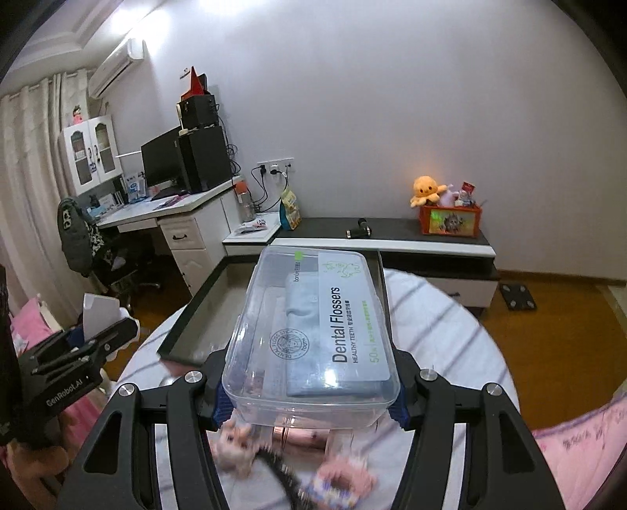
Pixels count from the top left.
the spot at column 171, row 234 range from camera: 120.8 cm
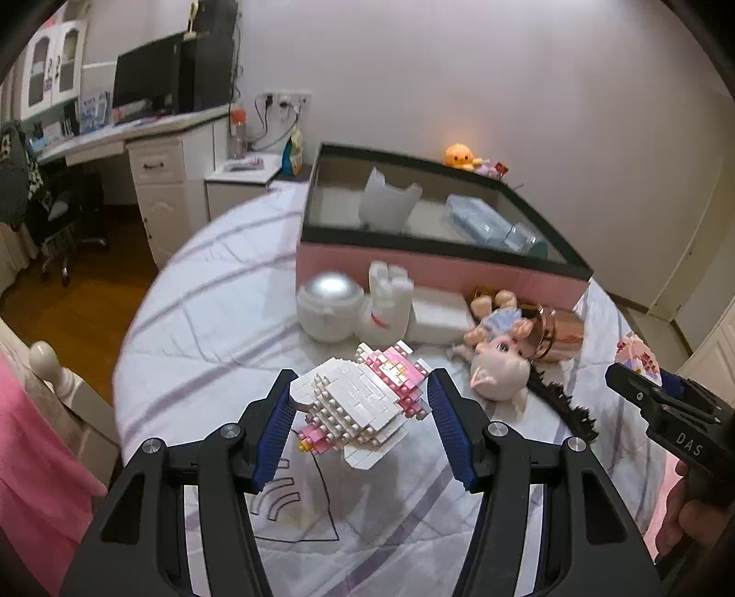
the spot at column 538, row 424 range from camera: 15.2 cm
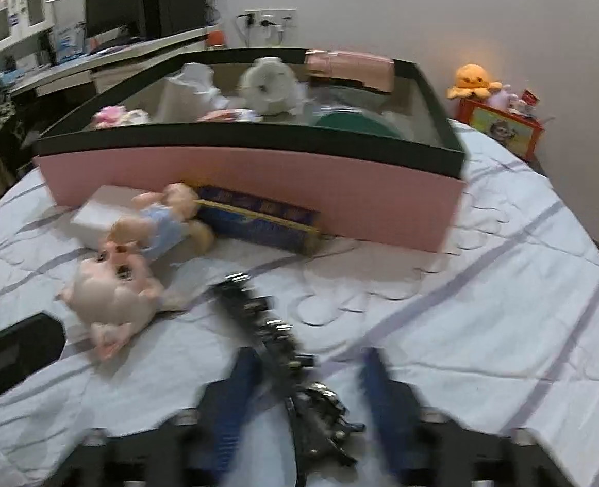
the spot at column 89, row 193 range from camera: 18.4 cm
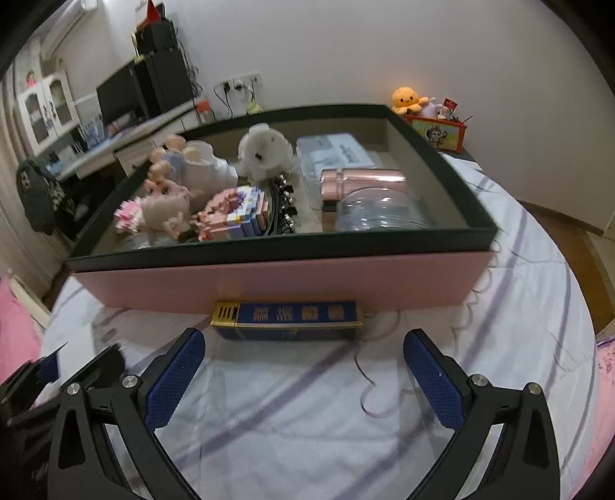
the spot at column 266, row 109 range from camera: 113.4 cm
